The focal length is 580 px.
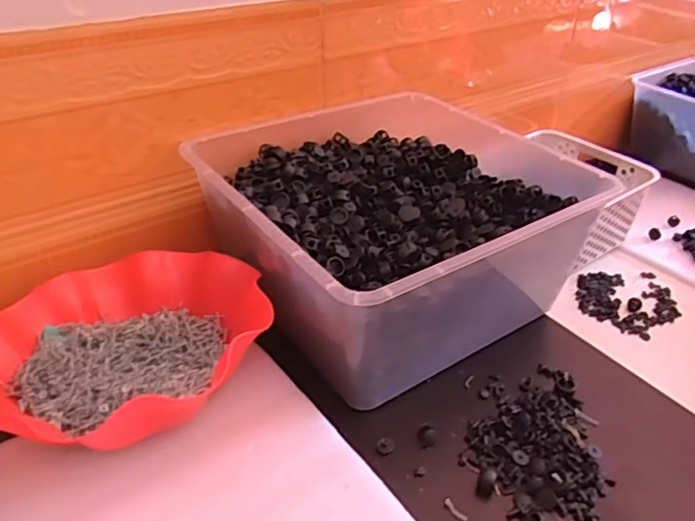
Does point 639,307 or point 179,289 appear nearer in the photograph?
point 179,289

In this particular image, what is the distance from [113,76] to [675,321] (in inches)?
27.79

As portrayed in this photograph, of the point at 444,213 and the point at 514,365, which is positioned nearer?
the point at 514,365

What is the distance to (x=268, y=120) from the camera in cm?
61.4

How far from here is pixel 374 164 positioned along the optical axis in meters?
0.62

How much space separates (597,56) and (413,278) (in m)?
1.33

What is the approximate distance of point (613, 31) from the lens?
140.0 cm

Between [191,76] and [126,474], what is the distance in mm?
352

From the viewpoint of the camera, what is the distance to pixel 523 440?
0.44 metres

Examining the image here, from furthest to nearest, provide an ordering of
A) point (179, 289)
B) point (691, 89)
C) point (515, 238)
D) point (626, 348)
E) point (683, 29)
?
point (683, 29), point (691, 89), point (626, 348), point (179, 289), point (515, 238)

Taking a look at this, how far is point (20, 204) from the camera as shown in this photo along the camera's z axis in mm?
508

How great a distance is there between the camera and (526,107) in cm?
97.4

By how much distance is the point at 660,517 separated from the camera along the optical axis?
39.9 centimetres

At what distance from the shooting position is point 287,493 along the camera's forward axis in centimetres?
40.1

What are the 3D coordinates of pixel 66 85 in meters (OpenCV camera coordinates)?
(-0.233, -0.145, 0.494)

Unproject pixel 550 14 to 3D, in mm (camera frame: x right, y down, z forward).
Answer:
(297, -360, 842)

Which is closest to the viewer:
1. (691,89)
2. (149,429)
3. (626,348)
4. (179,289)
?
(149,429)

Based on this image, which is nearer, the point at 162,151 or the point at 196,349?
the point at 196,349

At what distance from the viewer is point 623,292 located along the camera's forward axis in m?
0.79

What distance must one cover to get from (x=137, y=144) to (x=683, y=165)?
95.4 cm

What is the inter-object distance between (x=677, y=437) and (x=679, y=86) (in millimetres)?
928

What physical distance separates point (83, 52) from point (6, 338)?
0.24 metres

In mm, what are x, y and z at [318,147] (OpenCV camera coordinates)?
(-30, -121, 626)
